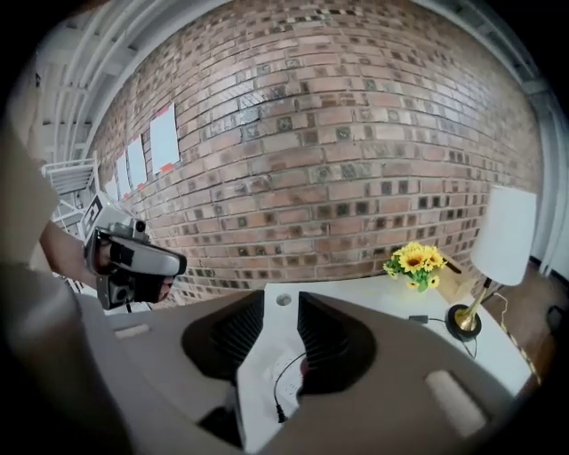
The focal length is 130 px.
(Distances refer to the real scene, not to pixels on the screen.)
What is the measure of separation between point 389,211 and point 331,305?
0.468 meters

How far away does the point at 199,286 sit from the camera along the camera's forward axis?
66.3 cm

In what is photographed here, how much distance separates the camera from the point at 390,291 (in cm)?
37.3

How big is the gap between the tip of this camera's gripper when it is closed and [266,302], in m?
0.419

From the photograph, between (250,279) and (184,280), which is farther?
(184,280)

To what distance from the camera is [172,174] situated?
47.6 centimetres

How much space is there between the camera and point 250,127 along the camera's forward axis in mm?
379

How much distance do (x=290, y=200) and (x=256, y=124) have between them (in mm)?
279

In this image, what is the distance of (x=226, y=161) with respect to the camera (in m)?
0.427

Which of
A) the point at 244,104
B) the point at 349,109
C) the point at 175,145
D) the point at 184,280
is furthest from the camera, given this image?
the point at 184,280

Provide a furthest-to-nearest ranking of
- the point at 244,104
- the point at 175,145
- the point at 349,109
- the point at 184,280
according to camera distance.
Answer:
the point at 184,280
the point at 175,145
the point at 244,104
the point at 349,109

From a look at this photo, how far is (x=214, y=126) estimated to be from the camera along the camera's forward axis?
391 mm

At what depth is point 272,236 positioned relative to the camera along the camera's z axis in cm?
48.8

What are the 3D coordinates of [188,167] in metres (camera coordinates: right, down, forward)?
(-0.390, -0.239, 0.454)

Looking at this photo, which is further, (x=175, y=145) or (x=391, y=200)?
(x=175, y=145)

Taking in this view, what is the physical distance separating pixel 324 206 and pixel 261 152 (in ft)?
0.887

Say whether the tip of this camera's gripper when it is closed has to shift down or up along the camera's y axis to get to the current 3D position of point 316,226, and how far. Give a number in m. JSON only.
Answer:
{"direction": "up", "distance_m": 0.052}

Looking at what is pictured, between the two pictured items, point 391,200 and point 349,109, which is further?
point 391,200

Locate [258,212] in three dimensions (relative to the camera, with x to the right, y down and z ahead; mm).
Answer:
(-93, -46, 468)

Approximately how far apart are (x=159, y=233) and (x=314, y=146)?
88.4 centimetres

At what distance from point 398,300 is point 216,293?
0.832 meters

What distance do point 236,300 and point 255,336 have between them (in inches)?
1.36

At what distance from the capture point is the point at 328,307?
0.243 feet

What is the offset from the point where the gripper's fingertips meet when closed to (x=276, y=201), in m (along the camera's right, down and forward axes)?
(-0.021, -0.136, 0.339)

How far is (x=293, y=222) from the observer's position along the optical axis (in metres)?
0.459

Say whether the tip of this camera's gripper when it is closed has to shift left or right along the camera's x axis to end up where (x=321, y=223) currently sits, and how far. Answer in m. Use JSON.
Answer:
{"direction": "right", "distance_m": 0.133}

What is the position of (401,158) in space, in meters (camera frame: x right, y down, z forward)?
(0.385, -0.222, 0.329)
